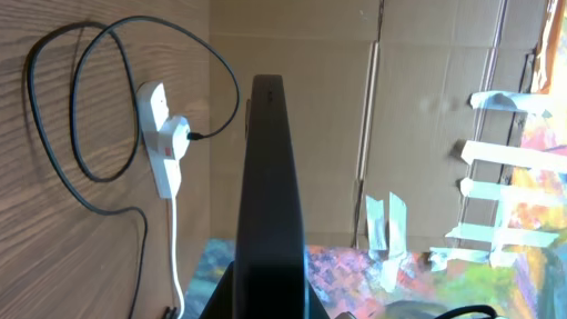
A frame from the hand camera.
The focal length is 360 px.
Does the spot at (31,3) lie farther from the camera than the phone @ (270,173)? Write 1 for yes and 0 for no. 1
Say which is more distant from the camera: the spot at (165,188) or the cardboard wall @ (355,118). the cardboard wall @ (355,118)
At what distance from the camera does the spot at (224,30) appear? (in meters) about 0.917 meters
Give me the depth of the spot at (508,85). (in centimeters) about 93.9 centimeters
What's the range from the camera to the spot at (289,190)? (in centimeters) about 8.0 centimeters
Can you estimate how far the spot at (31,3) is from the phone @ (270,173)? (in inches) about 12.1 inches
